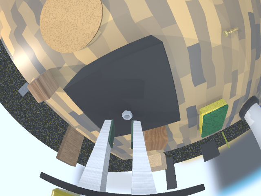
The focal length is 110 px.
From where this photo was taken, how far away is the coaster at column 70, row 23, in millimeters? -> 97
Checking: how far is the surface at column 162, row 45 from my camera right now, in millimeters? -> 71
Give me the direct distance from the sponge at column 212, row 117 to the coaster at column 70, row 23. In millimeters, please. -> 290
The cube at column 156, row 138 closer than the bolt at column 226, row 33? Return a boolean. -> False
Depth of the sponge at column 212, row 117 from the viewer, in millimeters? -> 172
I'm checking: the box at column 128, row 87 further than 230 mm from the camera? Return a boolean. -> False
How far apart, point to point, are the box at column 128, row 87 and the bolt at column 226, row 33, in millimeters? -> 162
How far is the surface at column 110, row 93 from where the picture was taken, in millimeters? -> 101
